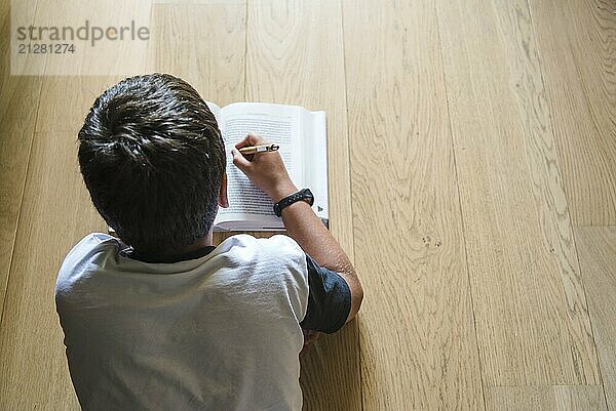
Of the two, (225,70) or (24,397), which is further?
(225,70)

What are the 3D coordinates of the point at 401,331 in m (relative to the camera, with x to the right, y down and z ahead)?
(0.15, 0.20, 1.10)

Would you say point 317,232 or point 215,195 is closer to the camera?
point 215,195

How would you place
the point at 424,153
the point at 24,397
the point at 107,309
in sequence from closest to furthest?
1. the point at 107,309
2. the point at 24,397
3. the point at 424,153

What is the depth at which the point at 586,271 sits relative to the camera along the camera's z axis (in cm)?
116

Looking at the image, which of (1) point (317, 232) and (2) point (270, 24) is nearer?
(1) point (317, 232)

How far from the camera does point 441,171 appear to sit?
123 cm

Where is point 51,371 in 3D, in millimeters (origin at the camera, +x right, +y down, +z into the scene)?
(-394, 256, 1071)

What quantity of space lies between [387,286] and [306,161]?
0.26m

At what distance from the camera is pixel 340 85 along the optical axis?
1.30 meters

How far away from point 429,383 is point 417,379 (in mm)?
20

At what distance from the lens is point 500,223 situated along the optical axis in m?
1.19

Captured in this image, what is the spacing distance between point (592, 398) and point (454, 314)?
0.24m

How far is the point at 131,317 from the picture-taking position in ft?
2.44

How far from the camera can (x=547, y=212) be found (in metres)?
1.20

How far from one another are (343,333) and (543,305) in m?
0.33

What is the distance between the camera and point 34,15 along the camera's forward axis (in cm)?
138

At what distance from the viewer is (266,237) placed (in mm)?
1166

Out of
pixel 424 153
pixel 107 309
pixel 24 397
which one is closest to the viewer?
pixel 107 309

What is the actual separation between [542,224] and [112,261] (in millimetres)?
746

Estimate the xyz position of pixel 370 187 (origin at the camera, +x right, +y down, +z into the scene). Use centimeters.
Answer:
(11, -3, 121)

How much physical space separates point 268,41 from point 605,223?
0.70 metres

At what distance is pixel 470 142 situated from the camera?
1259mm
